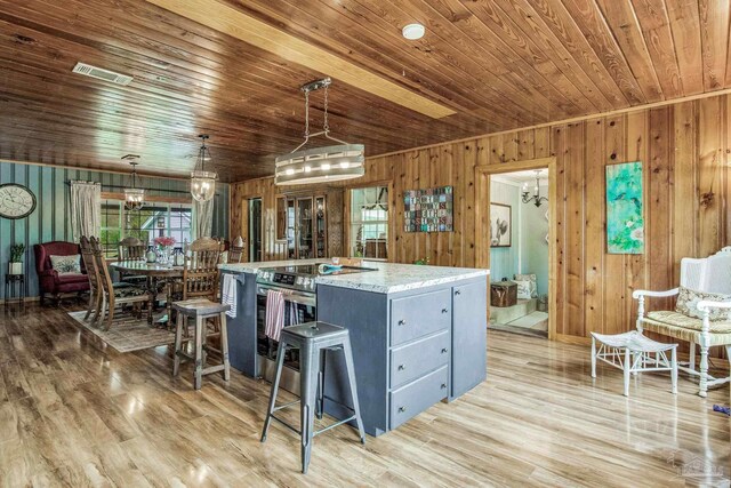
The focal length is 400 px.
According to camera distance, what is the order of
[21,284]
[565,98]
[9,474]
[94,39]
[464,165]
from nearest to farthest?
[9,474] → [94,39] → [565,98] → [464,165] → [21,284]

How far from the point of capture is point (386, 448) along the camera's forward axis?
7.38 ft

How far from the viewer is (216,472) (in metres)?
2.01

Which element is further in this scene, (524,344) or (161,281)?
(161,281)

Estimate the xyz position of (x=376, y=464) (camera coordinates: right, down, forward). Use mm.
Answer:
(57, 1164, 2096)

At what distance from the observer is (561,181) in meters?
4.49

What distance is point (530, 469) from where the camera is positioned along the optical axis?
2.05 meters

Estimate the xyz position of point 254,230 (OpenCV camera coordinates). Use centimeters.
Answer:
(-254, -31, 905)

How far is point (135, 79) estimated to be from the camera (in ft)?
10.7

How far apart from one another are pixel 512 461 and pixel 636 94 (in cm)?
338

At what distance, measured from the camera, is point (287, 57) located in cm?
284

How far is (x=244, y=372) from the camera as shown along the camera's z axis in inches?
133

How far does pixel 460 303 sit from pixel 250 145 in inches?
160

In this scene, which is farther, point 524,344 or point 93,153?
point 93,153

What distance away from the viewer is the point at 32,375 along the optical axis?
3.32m

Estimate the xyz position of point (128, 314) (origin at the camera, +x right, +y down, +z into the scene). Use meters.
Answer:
(-3.41, 1.02, 5.71)

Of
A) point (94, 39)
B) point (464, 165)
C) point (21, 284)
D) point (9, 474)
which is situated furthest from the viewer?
point (21, 284)

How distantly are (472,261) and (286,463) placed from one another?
146 inches

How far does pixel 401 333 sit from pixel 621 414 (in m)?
1.65

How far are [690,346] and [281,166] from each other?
374 cm

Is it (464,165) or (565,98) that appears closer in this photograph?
(565,98)

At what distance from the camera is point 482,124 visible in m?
4.53

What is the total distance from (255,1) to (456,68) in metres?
1.56
